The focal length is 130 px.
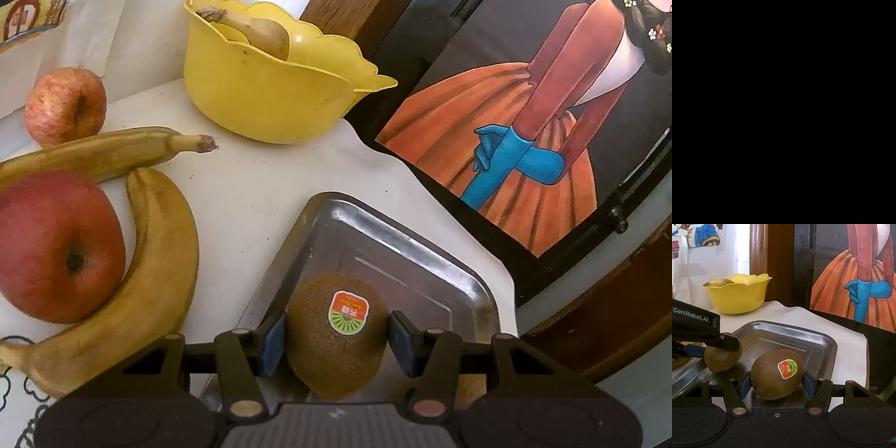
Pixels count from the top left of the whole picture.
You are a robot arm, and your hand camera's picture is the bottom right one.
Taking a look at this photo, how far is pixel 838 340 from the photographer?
275mm

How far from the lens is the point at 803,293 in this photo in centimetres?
63.5

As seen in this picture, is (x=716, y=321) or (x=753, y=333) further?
(x=753, y=333)

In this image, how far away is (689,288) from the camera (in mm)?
306

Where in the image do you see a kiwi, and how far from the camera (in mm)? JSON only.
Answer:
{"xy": [723, 357], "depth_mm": 156}

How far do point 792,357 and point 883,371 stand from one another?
909 millimetres

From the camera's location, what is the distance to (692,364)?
0.558 ft

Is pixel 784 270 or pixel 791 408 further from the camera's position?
pixel 784 270

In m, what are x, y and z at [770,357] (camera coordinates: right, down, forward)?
(-0.012, 0.020, 0.118)

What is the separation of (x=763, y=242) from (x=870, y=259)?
0.475 metres

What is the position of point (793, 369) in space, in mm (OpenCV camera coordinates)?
(9, 30, 115)

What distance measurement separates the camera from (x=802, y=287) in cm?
61.9

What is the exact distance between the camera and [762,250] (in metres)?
0.377

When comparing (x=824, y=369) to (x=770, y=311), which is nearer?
(x=824, y=369)

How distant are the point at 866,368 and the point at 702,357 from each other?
29.2cm

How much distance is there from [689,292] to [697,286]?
0.119 ft

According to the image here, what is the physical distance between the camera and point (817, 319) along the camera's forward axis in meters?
0.357

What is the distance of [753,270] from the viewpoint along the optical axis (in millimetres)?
433
